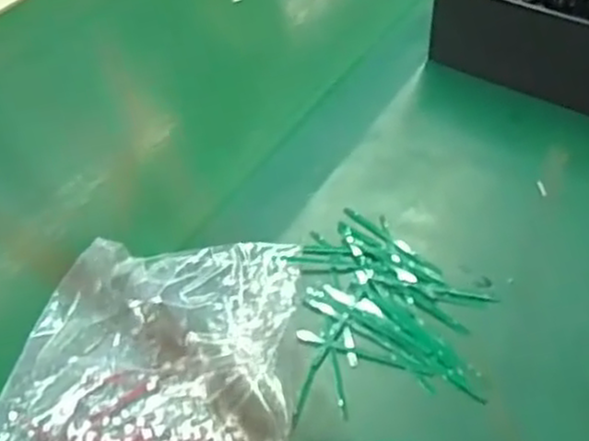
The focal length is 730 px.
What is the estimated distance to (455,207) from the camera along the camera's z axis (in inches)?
21.87

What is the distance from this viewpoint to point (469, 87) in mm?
643

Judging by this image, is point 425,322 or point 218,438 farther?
point 425,322

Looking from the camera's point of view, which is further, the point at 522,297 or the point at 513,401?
the point at 522,297

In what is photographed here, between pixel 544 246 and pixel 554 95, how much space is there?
0.173 metres

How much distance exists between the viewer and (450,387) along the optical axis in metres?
0.453

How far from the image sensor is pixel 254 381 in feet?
1.487

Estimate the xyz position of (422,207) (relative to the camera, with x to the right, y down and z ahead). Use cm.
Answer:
(9.7, -1.1, 55.5)

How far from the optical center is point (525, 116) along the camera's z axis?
620mm

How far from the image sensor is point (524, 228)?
538 millimetres

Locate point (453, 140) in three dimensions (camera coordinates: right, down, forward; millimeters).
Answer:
(132, -68, 603)

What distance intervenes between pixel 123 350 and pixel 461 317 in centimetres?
21.6

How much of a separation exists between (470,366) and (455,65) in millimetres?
303

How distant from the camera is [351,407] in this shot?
446 mm

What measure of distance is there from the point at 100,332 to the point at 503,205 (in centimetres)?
30.2

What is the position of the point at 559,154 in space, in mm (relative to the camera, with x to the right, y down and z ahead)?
(213, -54, 584)

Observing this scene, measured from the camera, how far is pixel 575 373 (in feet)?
1.507

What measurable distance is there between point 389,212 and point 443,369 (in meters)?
0.134

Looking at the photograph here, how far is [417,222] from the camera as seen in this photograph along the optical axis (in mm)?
545

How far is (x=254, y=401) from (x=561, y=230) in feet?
0.837
